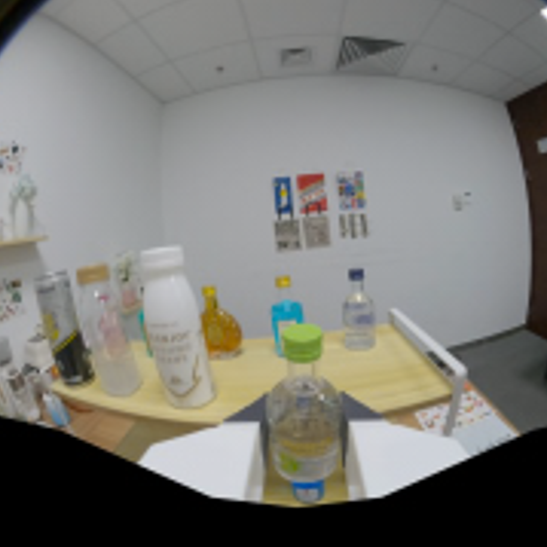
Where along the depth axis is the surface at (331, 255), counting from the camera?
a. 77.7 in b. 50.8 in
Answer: a
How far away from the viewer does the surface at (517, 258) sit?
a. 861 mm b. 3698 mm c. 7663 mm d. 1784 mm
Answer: d
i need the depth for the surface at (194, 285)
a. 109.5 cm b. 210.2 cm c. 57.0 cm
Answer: b
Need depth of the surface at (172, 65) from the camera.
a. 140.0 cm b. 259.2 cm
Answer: a
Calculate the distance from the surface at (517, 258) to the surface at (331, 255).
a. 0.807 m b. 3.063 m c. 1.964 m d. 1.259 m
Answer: c
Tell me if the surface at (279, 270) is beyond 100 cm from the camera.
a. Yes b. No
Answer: a
